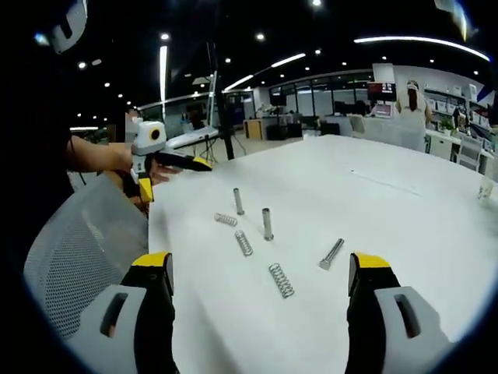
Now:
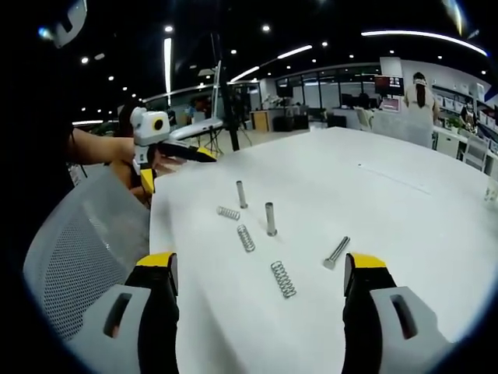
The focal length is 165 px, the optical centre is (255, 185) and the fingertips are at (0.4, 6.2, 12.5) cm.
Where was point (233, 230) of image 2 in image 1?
[230, 235]
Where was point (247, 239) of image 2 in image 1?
[245, 244]
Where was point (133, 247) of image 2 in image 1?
[131, 254]
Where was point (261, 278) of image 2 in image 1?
[259, 280]
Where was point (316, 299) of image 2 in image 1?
[313, 298]
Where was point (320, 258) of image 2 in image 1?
[316, 259]
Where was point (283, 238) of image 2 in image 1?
[279, 242]
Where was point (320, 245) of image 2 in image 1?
[315, 247]
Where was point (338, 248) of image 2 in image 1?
[332, 249]
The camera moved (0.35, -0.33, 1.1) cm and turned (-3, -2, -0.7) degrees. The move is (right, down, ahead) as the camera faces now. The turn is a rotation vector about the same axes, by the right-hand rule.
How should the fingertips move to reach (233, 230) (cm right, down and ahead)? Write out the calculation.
In image 1: (230, 235)
Lens distortion: small
With the camera's turn undone = (230, 235) rotated by (3, 2, 0.7) degrees = (236, 225)
Parallax in y = 225 − 230 = -5 px, too small to triangulate
Depth by eye ≈ 28.0 cm
Right of the camera ≈ -4.0 cm
Down from the camera ≈ 7.9 cm
Offset = (right, down, depth) − fingertips = (-4.0, 7.9, 28.0) − (0.4, 6.2, 12.5) = (-4.4, 1.7, 15.5) cm
Between the fingers? no
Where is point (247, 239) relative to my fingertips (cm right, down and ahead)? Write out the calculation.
In image 1: (245, 244)
Lens distortion: small
With the camera's turn undone = (245, 244) rotated by (3, 2, 0.7) degrees = (250, 234)
Parallax in y = 234 − 239 = -5 px, too small to triangulate
Depth by eye ≈ 24.8 cm
Right of the camera ≈ -1.2 cm
Down from the camera ≈ 8.5 cm
Offset = (right, down, depth) − fingertips = (-1.2, 8.5, 24.8) − (0.4, 6.2, 12.5) = (-1.6, 2.3, 12.3) cm
Between the fingers? no
